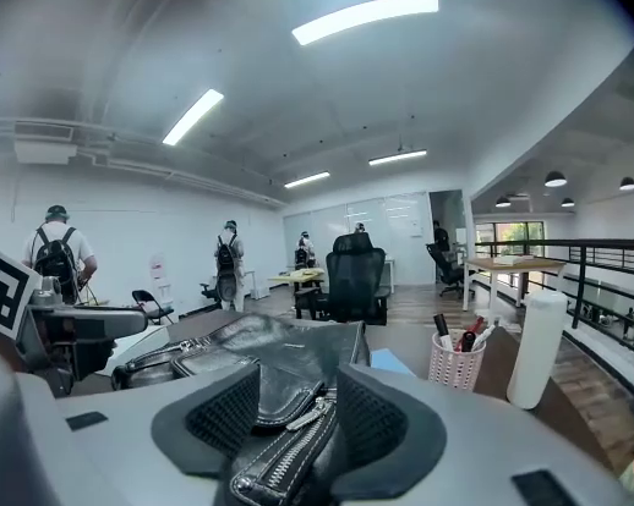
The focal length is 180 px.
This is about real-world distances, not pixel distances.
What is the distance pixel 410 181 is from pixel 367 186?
115.7cm

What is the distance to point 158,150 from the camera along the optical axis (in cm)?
261.1

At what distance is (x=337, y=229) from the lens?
5.475m

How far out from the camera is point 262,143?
405.3cm

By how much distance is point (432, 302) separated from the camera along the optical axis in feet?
10.032

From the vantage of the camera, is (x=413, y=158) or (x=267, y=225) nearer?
(x=413, y=158)

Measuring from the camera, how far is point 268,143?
4089mm

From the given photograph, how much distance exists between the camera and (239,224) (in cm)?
471.8

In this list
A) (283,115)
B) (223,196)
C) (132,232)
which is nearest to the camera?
(132,232)

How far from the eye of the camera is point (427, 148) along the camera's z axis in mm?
4349

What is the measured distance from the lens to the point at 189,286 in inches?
126.30

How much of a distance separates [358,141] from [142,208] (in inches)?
187.25

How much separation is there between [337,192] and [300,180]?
1.336 meters

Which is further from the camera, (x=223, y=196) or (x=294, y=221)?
(x=294, y=221)

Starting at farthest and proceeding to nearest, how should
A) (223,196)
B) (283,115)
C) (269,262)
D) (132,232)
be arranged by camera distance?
(269,262) → (223,196) → (283,115) → (132,232)

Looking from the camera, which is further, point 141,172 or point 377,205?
point 377,205

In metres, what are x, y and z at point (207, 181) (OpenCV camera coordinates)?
(-2.272, -1.572, 3.441)

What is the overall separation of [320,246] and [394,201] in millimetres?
2488

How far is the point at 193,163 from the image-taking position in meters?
3.339

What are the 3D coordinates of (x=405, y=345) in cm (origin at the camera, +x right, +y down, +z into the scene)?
(23.8, 23.6, 43.1)

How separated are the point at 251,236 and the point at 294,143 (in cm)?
271.2

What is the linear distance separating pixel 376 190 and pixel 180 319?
5676mm

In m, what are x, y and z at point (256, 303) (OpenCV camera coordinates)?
(-1.382, 1.156, 3.974)
